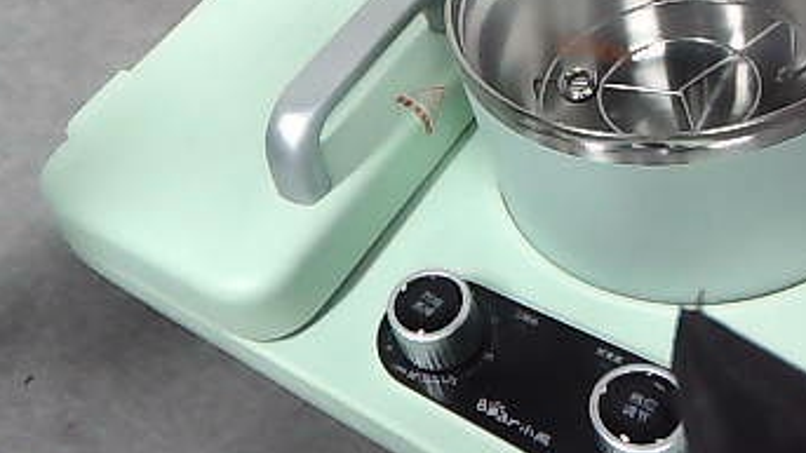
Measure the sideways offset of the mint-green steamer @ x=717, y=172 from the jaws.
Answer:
About 0.127 meters right, I think.
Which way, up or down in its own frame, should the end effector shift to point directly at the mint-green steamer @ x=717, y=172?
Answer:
Go down.
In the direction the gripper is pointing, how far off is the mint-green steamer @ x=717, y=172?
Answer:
About 0.198 meters along the axis.
